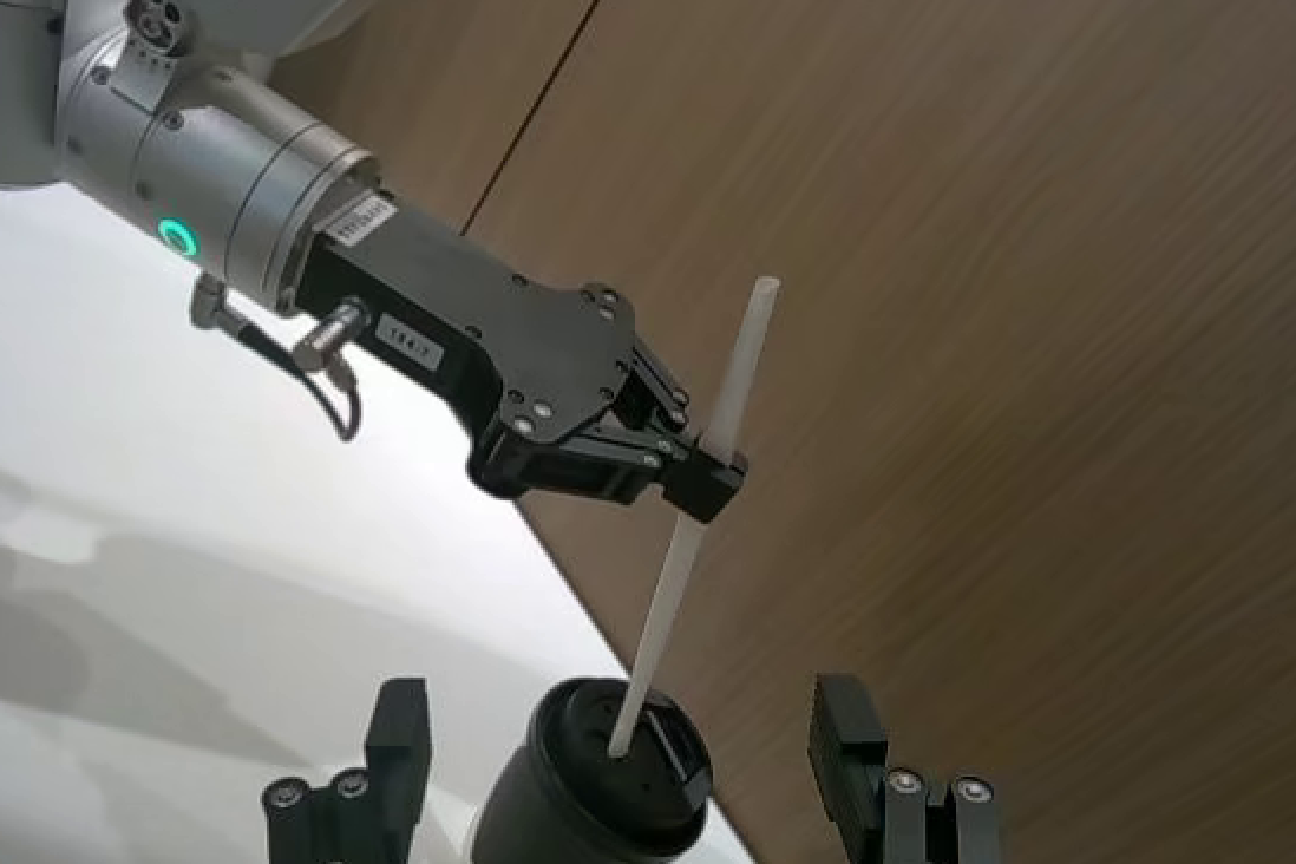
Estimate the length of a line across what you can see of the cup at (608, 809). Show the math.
True span ≈ 8.7 cm
Edge pixels: (503, 771), (696, 841)
Apparent span = √((696 - 503)² + (841 - 771)²) = 205 px
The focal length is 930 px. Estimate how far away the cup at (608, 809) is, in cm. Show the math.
Depth = focal length × true span / apparent span = 930 × 8.7 / 205 = 39.5 cm
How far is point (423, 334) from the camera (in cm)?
26.7
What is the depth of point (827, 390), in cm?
51.8
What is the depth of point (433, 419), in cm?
70.6
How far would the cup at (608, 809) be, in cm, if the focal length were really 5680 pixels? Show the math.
Depth = focal length × true span / apparent span = 5680 × 8.7 / 205 = 241.1 cm
